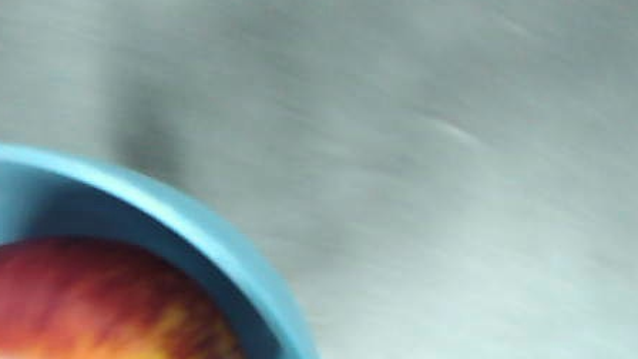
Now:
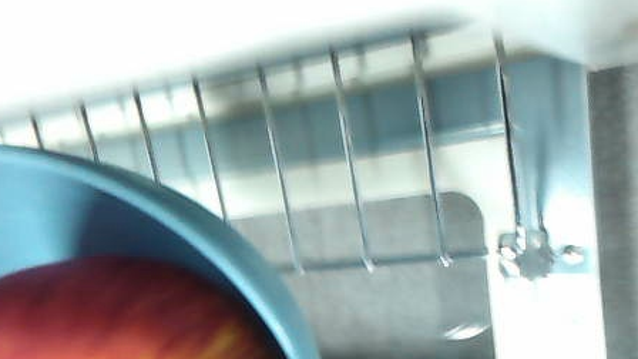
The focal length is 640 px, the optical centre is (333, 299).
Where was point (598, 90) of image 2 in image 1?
out of view
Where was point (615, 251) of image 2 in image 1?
out of view
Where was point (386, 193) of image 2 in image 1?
out of view
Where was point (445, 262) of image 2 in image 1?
out of view
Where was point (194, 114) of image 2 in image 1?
out of view
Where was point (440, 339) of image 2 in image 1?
out of view
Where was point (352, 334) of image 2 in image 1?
out of view
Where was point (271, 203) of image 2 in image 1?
out of view
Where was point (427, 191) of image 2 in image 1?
out of view
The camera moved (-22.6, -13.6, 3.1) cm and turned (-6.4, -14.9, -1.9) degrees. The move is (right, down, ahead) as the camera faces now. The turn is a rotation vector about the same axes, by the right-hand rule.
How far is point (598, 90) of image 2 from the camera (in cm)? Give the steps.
In image 1: out of view, so can't triangulate
Depth: about 22.0 cm
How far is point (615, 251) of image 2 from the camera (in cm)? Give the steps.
In image 1: out of view, so can't triangulate
Depth: about 23.2 cm
